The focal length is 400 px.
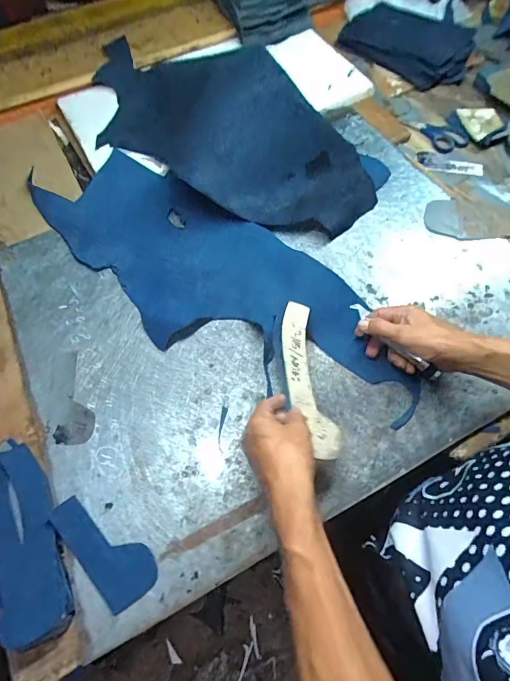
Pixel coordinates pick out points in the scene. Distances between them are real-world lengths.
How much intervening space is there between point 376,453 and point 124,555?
0.320 metres

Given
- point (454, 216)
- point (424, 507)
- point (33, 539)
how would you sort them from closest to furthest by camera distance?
point (424, 507) → point (33, 539) → point (454, 216)

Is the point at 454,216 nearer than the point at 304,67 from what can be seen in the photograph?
Yes

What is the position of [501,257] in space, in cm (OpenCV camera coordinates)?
(38.6, -12.9, 63.2)

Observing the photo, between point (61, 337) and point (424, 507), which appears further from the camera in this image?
point (61, 337)

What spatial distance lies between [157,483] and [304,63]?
0.891 metres

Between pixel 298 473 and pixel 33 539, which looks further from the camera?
pixel 33 539

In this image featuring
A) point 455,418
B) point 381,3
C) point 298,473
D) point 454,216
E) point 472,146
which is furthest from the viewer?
point 381,3

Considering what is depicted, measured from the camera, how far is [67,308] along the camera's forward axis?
2.082ft

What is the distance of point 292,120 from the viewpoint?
0.669 metres

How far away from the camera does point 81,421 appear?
21.29 inches

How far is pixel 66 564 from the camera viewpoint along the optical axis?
1.483 feet

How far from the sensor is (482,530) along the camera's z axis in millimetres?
303

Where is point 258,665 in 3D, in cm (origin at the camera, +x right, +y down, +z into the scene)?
(0.9, 90.2, 112.3)

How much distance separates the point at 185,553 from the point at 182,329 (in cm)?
29.9

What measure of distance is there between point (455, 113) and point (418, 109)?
0.261ft

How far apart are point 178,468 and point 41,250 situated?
45.7 cm

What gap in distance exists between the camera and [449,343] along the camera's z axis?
18.53 inches

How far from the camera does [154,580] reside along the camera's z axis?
0.448 metres

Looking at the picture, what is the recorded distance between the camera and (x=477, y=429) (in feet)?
1.663

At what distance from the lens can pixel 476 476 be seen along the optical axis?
0.367m

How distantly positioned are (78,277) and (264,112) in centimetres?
39.9

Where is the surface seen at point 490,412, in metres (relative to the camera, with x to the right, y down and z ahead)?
(0.300, 0.092, 0.516)
